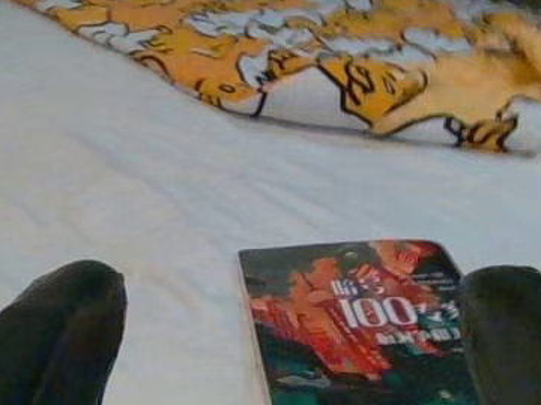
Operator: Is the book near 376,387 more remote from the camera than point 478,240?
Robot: nope
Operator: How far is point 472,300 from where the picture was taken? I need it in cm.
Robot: 10.2 cm
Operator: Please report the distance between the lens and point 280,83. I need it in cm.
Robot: 60.9 cm
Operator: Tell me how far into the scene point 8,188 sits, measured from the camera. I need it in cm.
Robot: 46.8 cm
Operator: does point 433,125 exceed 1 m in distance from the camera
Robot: nope
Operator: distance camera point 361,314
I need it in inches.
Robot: 13.8 in
